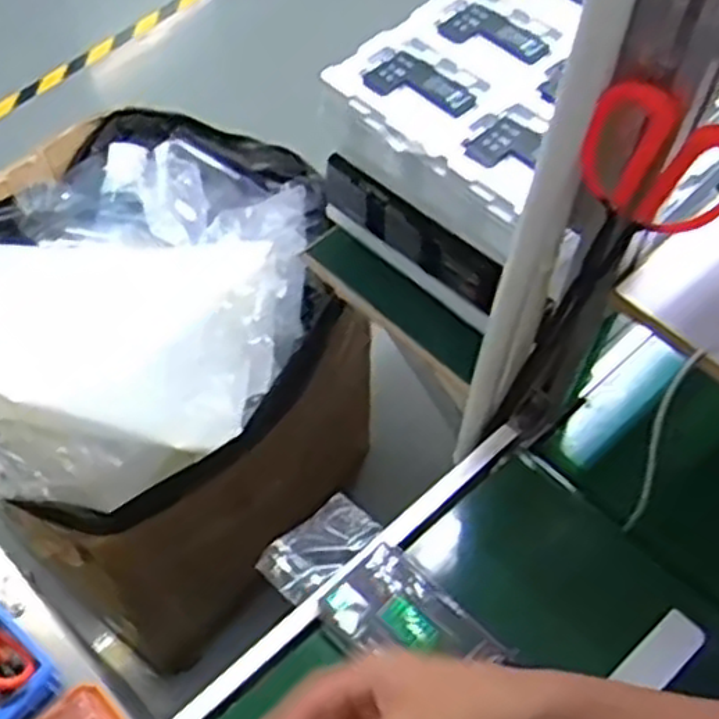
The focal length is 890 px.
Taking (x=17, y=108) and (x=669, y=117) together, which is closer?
(x=669, y=117)

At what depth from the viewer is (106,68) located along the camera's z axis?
239.3 cm

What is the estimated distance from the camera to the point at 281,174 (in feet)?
4.045

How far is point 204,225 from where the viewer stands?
123.7 cm

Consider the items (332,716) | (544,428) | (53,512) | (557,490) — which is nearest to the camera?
(332,716)

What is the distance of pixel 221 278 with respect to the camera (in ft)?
3.440

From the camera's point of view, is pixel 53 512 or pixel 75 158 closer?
pixel 53 512

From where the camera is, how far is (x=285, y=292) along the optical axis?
4.038 feet

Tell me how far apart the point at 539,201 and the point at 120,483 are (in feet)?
2.067

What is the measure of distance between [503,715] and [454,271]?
0.509m

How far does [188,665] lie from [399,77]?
106.3 cm

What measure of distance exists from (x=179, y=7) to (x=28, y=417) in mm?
1599

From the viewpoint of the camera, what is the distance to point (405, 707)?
0.438 metres

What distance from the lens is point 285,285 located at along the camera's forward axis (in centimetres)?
120.8

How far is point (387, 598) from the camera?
697 millimetres

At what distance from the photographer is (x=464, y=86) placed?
0.831m

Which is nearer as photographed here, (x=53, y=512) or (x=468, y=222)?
(x=468, y=222)

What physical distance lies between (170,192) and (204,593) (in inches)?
25.52

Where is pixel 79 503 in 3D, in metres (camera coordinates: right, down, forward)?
(-0.331, 0.169, 1.015)

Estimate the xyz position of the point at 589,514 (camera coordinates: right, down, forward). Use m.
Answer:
(0.202, 0.138, 0.793)

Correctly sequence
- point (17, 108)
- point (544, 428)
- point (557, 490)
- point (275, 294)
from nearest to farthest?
point (557, 490) → point (544, 428) → point (275, 294) → point (17, 108)

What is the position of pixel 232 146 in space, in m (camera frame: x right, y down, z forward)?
(-0.179, -0.296, 1.251)

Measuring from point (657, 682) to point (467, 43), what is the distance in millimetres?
576
